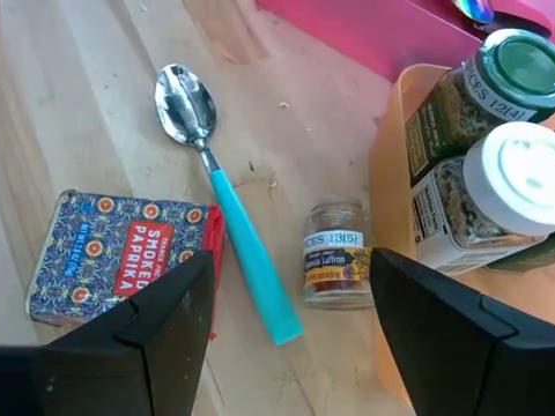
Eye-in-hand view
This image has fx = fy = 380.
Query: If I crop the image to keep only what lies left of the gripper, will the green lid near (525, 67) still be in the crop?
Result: No.
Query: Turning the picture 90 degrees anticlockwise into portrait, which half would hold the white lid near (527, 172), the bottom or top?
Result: Top.
